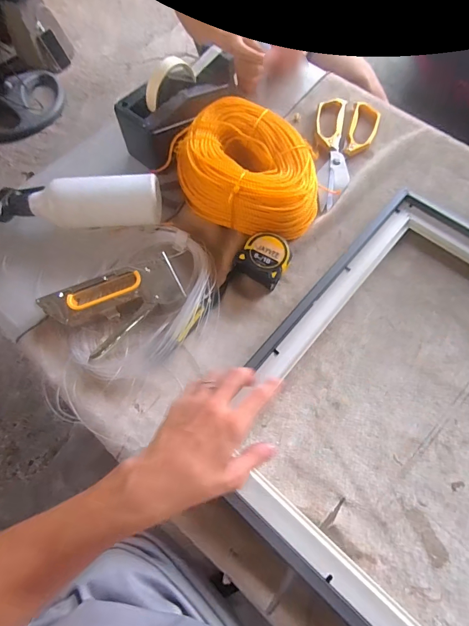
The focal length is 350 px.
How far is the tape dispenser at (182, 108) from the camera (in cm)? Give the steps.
Opposite edges: (127, 150), (226, 56)
Real size ≈ 21.0 cm
Apparent size = sqrt((226 - 127)^2 + (150 - 56)^2) = 137 px
Distance = focal length * real size / apparent size = 350 * 21.0 / 137 = 53.6 cm
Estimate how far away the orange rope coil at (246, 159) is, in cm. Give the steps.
Opposite edges: (247, 99), (247, 236)
Real size ≈ 20.0 cm
Apparent size = 236 - 99 = 137 px
Distance = focal length * real size / apparent size = 350 * 20.0 / 137 = 51.1 cm
